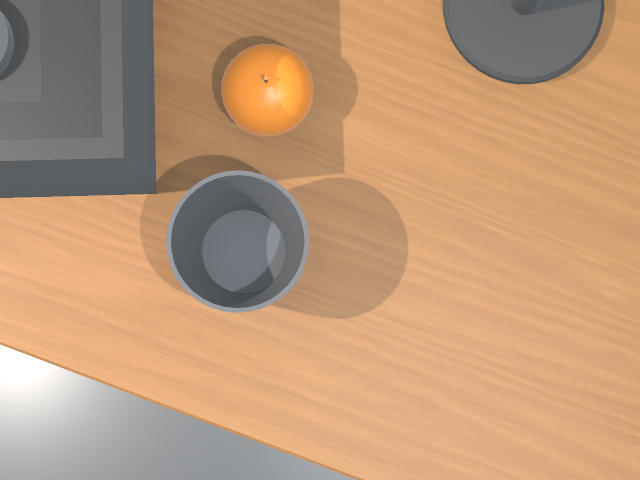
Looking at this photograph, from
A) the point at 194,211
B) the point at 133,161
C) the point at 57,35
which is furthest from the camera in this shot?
the point at 57,35

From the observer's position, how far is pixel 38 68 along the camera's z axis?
980mm

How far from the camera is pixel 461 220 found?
975 mm

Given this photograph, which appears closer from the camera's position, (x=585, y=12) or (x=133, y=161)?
(x=133, y=161)

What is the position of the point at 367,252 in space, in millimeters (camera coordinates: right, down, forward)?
(33, 9, 973)

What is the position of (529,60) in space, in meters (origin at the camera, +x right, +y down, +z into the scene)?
(0.147, -0.126, 0.972)

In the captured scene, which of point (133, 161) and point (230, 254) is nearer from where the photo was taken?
point (133, 161)

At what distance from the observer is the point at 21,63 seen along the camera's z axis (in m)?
0.980

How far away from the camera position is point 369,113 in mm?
982

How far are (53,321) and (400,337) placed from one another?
242 millimetres

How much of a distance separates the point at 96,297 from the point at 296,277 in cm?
16.4

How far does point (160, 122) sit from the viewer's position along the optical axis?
3.216 feet

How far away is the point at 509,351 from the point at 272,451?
85.2 cm

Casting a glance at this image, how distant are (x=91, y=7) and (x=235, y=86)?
0.134 m

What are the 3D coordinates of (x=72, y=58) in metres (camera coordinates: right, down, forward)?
(-0.175, -0.128, 0.981)

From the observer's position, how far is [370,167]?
978mm

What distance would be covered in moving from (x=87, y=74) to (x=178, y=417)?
34.22 inches

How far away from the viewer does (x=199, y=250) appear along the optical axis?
96.1 centimetres

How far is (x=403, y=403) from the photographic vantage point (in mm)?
963

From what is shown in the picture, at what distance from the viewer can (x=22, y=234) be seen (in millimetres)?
972

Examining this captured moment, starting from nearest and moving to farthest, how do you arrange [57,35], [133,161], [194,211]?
1. [133,161]
2. [194,211]
3. [57,35]

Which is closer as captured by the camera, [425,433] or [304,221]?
[304,221]

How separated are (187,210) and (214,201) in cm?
3.2
